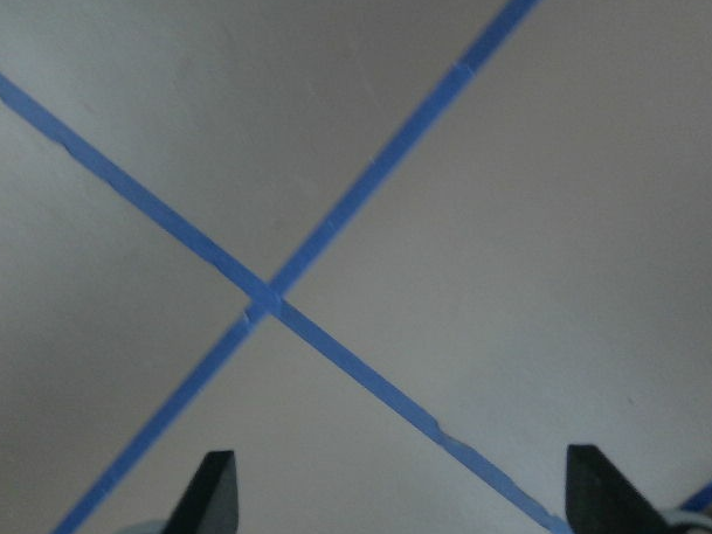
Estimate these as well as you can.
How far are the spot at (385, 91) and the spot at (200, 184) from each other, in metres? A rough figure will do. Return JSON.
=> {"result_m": 0.09}
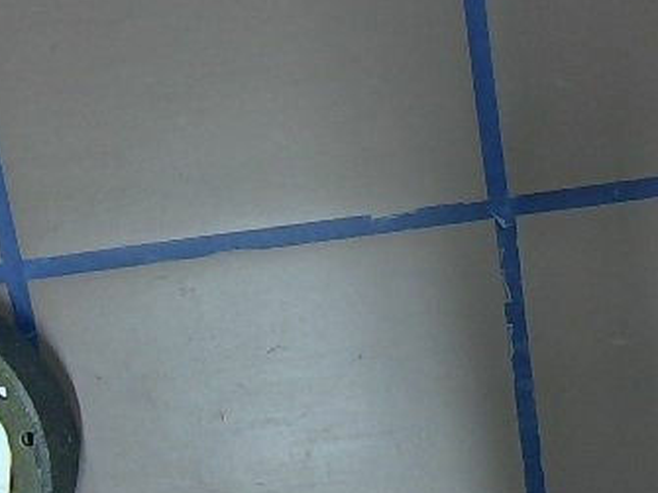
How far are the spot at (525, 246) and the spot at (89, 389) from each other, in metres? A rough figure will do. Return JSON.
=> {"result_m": 0.23}
